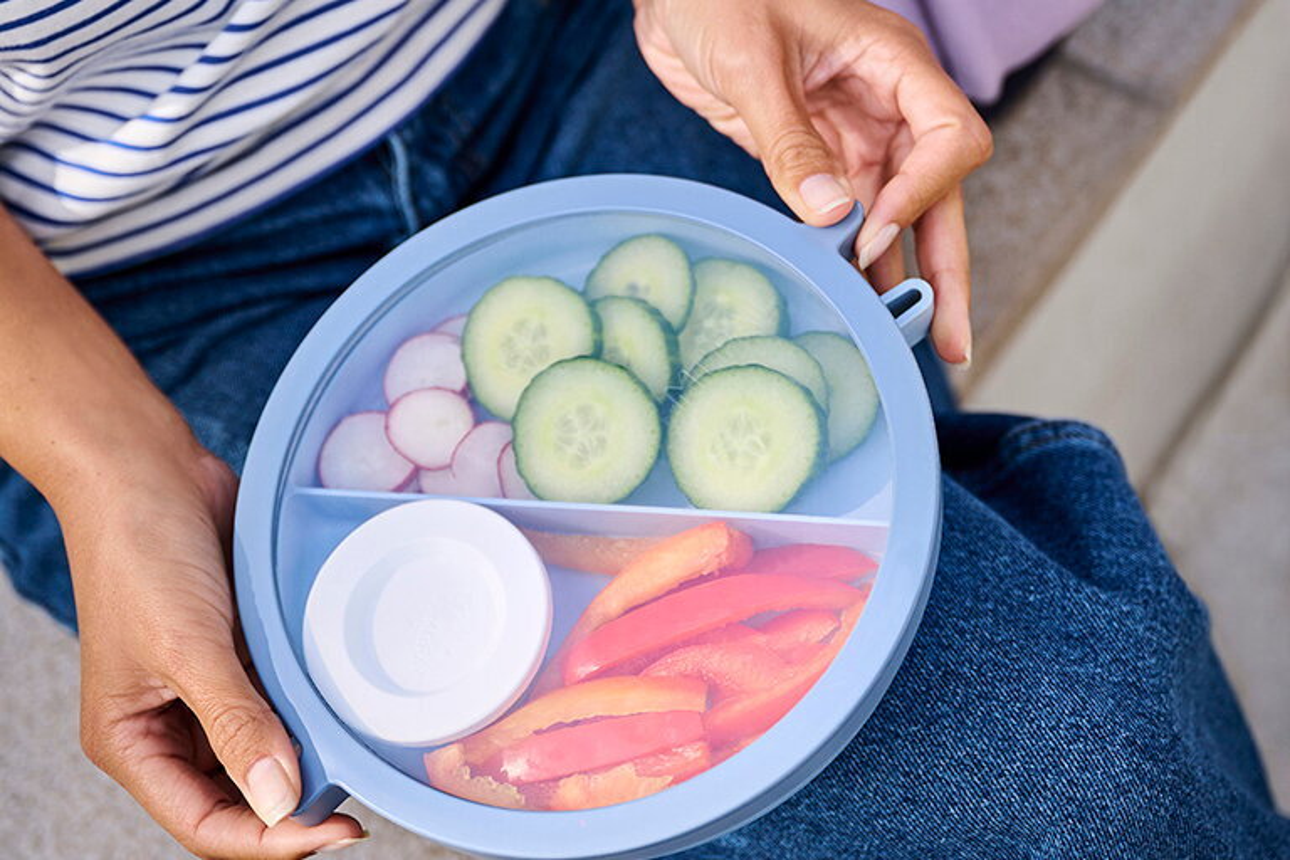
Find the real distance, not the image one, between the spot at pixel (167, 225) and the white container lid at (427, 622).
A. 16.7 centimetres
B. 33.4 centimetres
A
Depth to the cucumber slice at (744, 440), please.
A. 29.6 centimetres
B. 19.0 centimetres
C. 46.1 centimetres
C
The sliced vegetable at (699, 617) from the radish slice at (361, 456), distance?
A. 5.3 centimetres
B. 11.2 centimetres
B
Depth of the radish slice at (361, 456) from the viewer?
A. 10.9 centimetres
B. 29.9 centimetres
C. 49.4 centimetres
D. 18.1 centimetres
C
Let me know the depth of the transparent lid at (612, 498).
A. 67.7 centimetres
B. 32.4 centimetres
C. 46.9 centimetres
C
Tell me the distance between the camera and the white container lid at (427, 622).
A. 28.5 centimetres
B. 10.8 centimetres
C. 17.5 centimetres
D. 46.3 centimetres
D
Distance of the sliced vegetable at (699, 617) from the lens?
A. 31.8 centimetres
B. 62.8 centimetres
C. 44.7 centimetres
C
